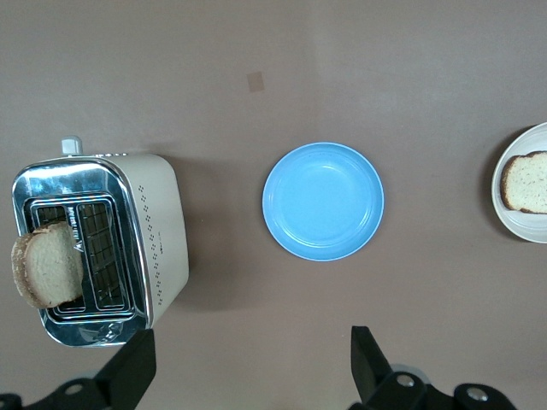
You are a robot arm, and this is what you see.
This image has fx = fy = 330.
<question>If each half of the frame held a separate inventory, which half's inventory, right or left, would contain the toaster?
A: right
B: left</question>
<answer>B</answer>
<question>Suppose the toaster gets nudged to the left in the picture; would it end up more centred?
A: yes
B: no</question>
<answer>B</answer>
